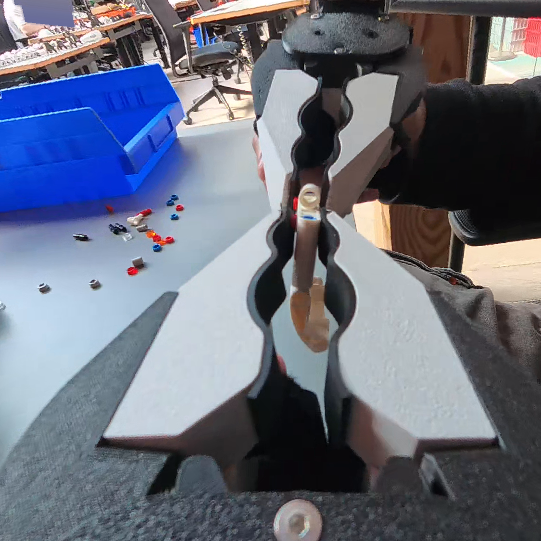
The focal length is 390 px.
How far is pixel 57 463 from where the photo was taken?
65 millimetres

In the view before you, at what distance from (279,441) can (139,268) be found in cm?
21.0

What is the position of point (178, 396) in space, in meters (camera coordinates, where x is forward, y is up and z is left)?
(0.073, -0.023, 0.016)

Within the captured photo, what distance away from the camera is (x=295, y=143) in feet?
0.567

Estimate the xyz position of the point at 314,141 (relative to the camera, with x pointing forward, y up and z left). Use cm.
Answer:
(22.6, 7.7, -2.7)

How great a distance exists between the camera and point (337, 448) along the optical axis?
0.571ft

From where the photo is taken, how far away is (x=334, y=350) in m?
0.080

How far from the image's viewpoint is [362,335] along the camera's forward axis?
8.3cm

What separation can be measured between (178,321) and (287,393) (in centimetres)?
12.7

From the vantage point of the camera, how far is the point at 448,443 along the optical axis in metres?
0.062

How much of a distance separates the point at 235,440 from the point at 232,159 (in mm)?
457

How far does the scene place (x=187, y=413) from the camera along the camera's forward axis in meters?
0.070

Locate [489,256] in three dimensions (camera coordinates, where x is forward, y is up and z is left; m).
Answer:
(1.316, 0.054, -0.787)

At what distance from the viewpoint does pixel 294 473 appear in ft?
0.565

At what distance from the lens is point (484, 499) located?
0.055 metres
